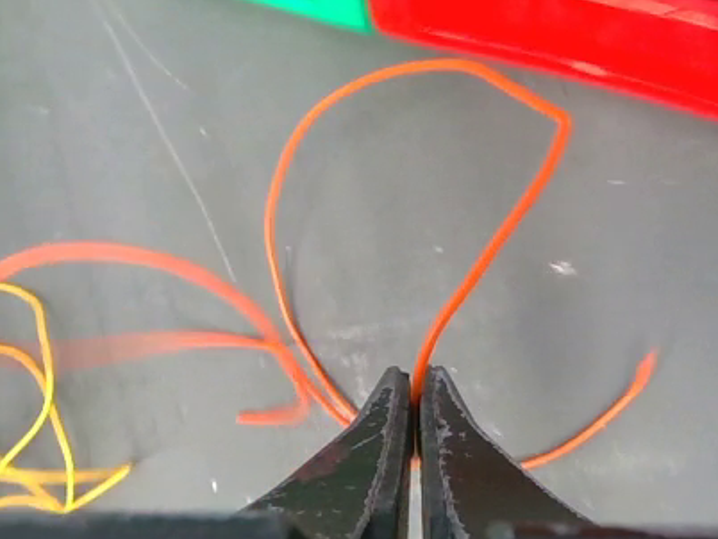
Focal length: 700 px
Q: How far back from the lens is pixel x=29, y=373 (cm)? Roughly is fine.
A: 31 centimetres
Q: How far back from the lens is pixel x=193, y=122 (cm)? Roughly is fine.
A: 26 centimetres
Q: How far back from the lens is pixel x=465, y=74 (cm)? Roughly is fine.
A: 21 centimetres
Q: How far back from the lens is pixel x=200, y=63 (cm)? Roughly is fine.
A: 26 centimetres
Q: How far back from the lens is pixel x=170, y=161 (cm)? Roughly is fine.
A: 27 centimetres
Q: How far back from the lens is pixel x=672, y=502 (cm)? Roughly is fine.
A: 19 centimetres
